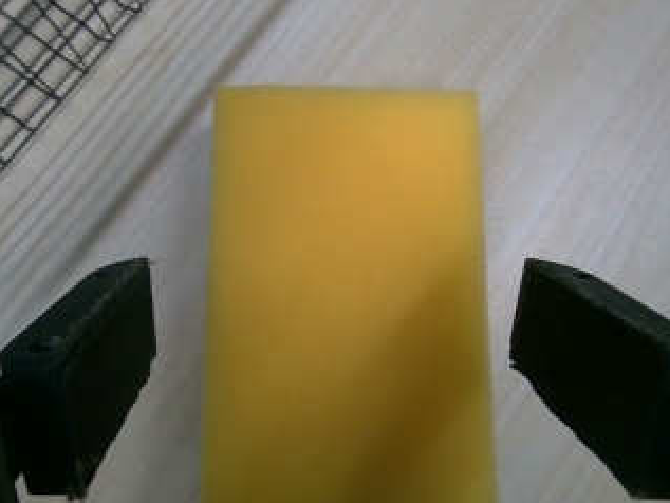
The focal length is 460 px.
Input: Check: the sponge at (349, 210) nearer than 18 cm to camera? Write 1 for yes and 0 for no. It may not be in the frame, in which case answer "can't see it".
Output: 1
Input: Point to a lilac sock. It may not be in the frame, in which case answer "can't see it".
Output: can't see it
